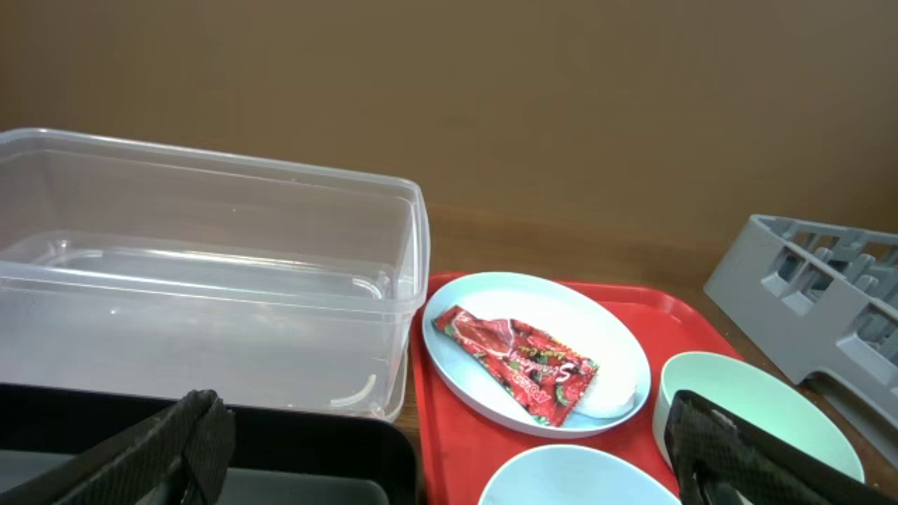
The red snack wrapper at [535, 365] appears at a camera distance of 0.335 m.
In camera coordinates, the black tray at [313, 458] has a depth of 0.253 m.
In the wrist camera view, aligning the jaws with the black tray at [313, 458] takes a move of 0.076 m left and 0.142 m down.
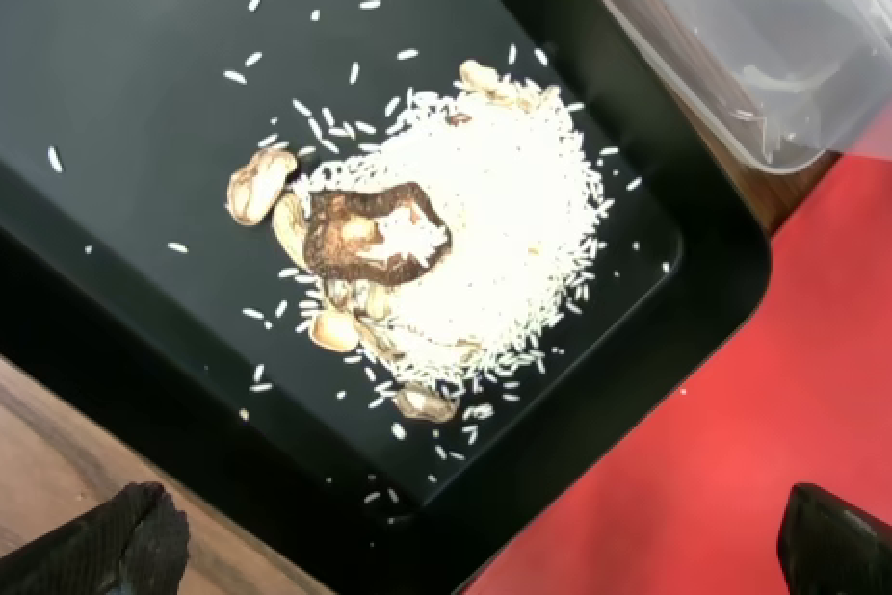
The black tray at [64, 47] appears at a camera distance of 0.183 m.
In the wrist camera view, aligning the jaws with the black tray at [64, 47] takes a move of 0.123 m left and 0.058 m up.
